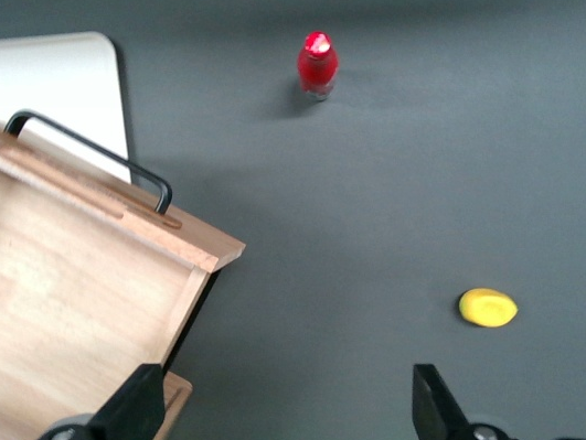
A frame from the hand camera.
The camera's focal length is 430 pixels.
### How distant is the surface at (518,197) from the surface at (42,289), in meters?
0.674 meters

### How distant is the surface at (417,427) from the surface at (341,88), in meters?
0.593 meters

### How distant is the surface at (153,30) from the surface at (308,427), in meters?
0.683 meters

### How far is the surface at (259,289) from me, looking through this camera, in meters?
0.684 meters

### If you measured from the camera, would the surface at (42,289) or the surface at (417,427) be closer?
The surface at (417,427)

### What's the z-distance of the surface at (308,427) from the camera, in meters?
0.705 meters

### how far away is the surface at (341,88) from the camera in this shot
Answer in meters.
0.655 meters

